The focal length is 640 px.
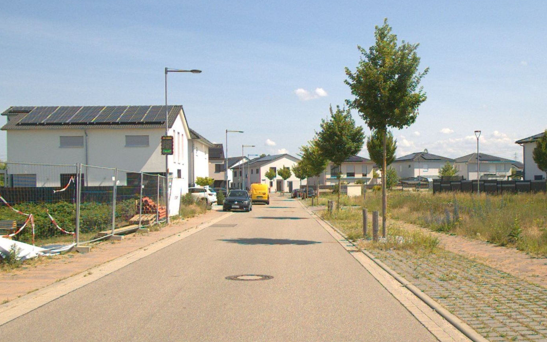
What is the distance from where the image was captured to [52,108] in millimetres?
49271

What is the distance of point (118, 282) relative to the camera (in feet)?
34.4

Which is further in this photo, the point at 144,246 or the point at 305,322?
the point at 144,246

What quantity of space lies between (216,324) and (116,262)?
6.71 meters

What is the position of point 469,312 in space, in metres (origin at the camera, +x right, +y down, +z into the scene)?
(2.39, 1.65, 7.63)

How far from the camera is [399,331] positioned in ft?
22.7

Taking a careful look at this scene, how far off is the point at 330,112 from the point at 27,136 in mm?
22823

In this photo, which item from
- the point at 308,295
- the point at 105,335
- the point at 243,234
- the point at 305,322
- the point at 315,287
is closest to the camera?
the point at 105,335

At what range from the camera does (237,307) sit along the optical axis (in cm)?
837

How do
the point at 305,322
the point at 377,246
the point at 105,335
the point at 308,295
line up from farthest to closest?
the point at 377,246 > the point at 308,295 > the point at 305,322 > the point at 105,335

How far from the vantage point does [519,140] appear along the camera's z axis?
73.1 metres

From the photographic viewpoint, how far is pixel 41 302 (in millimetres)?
8736

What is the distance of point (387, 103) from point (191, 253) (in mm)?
6867

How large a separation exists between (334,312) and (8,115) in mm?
45580

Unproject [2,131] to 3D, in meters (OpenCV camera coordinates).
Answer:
(-18.45, -2.58, 44.93)

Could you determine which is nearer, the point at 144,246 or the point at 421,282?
the point at 421,282

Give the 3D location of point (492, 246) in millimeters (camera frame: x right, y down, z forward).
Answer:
(5299, 1747, 15150)

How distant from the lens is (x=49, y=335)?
684 centimetres

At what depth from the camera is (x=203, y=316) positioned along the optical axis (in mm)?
7770

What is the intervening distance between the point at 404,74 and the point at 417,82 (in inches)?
31.3

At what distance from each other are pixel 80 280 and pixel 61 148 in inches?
1440

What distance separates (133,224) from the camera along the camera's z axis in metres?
25.0

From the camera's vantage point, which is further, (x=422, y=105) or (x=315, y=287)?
(x=422, y=105)
